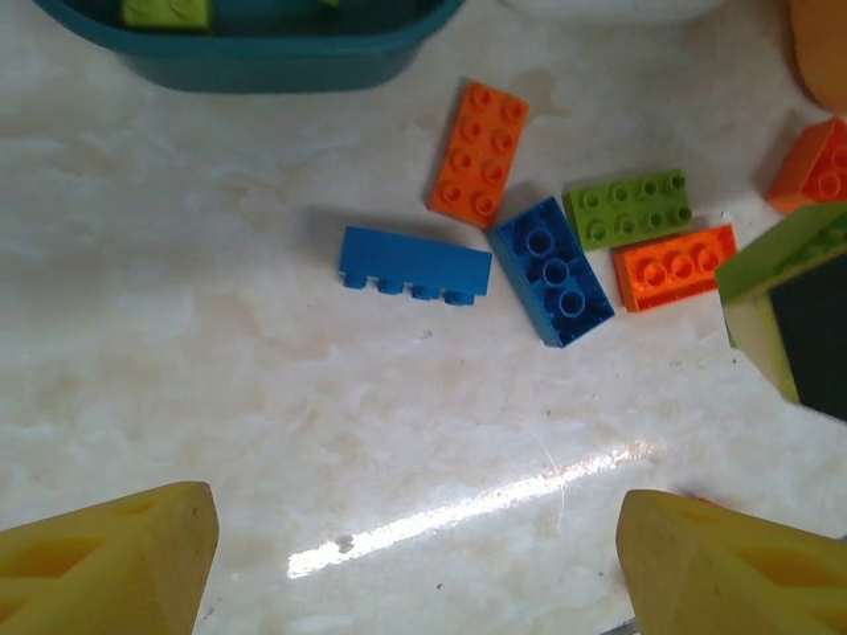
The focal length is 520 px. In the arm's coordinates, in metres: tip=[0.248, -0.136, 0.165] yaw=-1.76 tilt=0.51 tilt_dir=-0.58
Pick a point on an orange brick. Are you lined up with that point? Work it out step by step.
Orange brick: at (492, 115)
Where the gripper would land: (349, 399)
Error right in the picture ~ 0.066 m
Error up in the picture ~ 0.135 m
Picture right, in the arm's axes = (cos(yaw), sin(yaw)) = (cos(-1.76), sin(-1.76)) = (-0.188, -0.982)
Picture up, in the arm's axes = (-sin(yaw), cos(yaw)) = (0.982, -0.188)
Move = error right * picture right + error up * picture up = 0.066 * (-0.188, -0.982) + 0.135 * (0.982, -0.188) = (0.120, -0.090) m
Target = tip + move = (0.248, -0.136) + (0.120, -0.090) = (0.368, -0.226) m
Length of the move = sqrt(0.120**2 + (-0.090)**2) = 0.150 m
Lined up (within 0.02 m)? 0.150 >= 0.02, so no
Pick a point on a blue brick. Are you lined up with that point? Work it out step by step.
Blue brick: at (543, 258)
Where the gripper would land: (349, 399)
Error right in the picture ~ 0.089 m
Error up in the picture ~ 0.067 m
Picture right, in the arm's axes = (cos(yaw), sin(yaw)) = (cos(-1.76), sin(-1.76)) = (-0.188, -0.982)
Picture up, in the arm's axes = (-sin(yaw), cos(yaw)) = (0.982, -0.188)
Move = error right * picture right + error up * picture up = 0.089 * (-0.188, -0.982) + 0.067 * (0.982, -0.188) = (0.049, -0.100) m
Target = tip + move = (0.248, -0.136) + (0.049, -0.100) = (0.297, -0.236) m
Length of the move = sqrt(0.049**2 + (-0.100)**2) = 0.111 m
Lined up (within 0.02 m)? 0.111 >= 0.02, so no
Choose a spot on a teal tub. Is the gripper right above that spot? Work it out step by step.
Teal tub: at (266, 45)
Where the gripper would land: (349, 399)
Error right in the picture ~ -0.035 m
Error up in the picture ~ 0.129 m
Picture right, in the arm's axes = (cos(yaw), sin(yaw)) = (cos(-1.76), sin(-1.76)) = (-0.188, -0.982)
Picture up, in the arm's axes = (-sin(yaw), cos(yaw)) = (0.982, -0.188)
Move = error right * picture right + error up * picture up = -0.035 * (-0.188, -0.982) + 0.129 * (0.982, -0.188) = (0.133, 0.010) m
Target = tip + move = (0.248, -0.136) + (0.133, 0.010) = (0.381, -0.126) m
Length of the move = sqrt(0.133**2 + 0.010**2) = 0.133 m
Lined up (within 0.02 m)? 0.133 >= 0.02, so no
